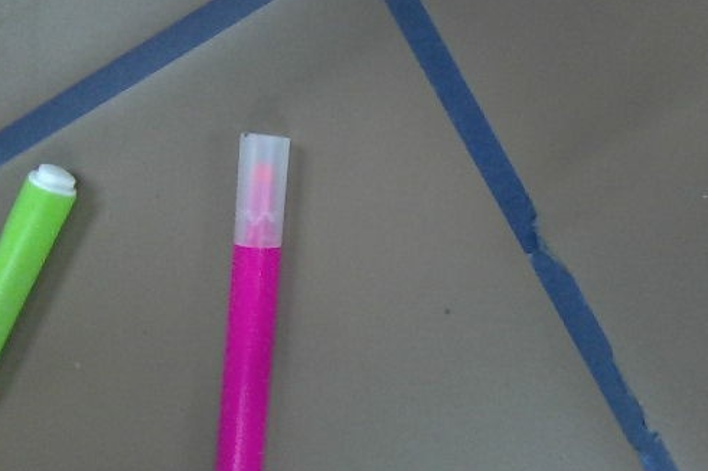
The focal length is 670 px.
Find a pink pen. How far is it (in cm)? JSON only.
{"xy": [263, 154], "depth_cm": 20.8}
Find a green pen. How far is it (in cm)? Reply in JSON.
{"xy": [45, 199], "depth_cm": 21.1}
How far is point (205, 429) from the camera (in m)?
0.230
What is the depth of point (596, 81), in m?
0.208
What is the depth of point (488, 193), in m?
0.214
